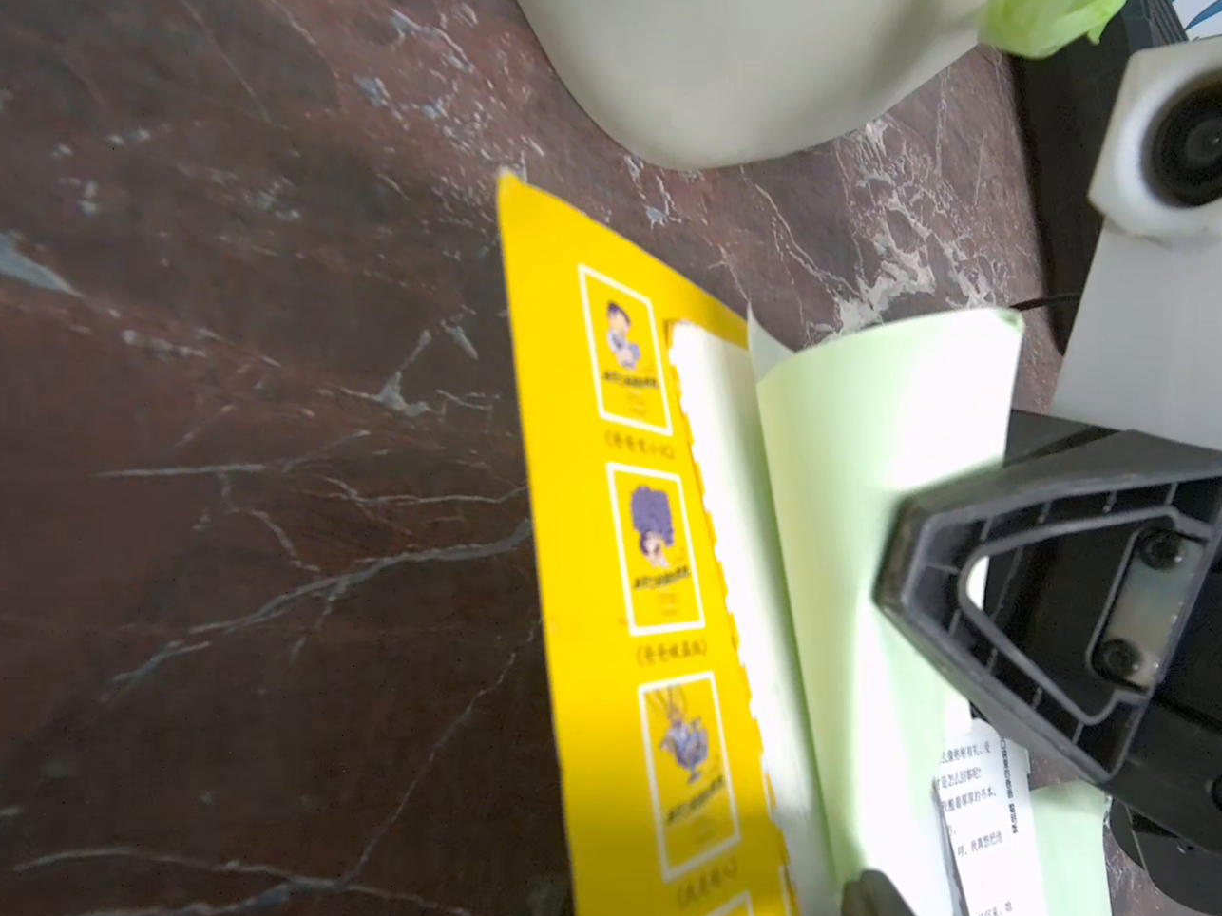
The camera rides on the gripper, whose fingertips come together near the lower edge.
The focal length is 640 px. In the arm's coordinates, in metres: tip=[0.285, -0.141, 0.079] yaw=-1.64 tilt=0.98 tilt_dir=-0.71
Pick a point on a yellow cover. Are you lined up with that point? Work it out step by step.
Yellow cover: pixel (684, 908)
Where the gripper would land if lowered vertically: (704, 897)
Offset right in the image ≈ -0.013 m
Offset up in the image ≈ 0.003 m
Image right, in the arm's axes = (cos(yaw), sin(yaw)) = (cos(-1.64), sin(-1.64)) = (-0.069, -0.998)
Image up, in the arm's axes = (-sin(yaw), cos(yaw)) = (0.998, -0.069)
Move = offset right · image right + offset up · image up = -0.013 · (-0.069, -0.998) + 0.003 · (0.998, -0.069) = (0.004, 0.013) m
New position = tip + move = (0.285, -0.141) + (0.004, 0.013) = (0.289, -0.128) m
Distance to move = √(0.004² + 0.013²) = 0.014 m
Lined up (within 0.02 m)? 0.014 < 0.02, so yes
